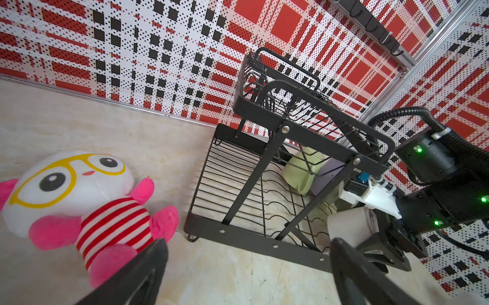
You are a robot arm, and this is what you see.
Operator: On which side of the gripper does the dish rack at (263,212) appear in the picture, right or left?
A. left B. right
Robot: B. right
Operator: Would you say my fingertips are to the right of the pale green mug?
A. Yes B. No
Robot: B. No
